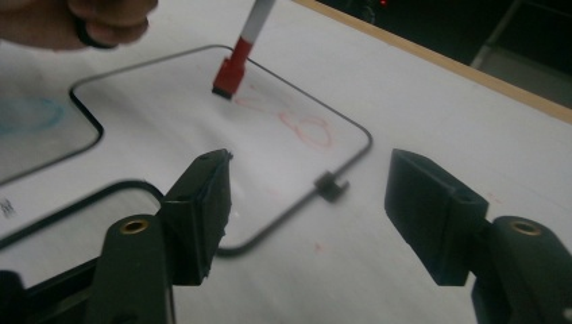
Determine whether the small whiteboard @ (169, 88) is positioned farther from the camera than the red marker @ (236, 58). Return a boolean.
True

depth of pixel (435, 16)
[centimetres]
148.2 cm

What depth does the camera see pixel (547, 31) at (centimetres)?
120.7 cm

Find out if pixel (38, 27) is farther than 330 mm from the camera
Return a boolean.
False

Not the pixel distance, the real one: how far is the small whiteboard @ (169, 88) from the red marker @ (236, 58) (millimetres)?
106 mm

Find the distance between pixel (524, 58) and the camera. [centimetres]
129.2 cm

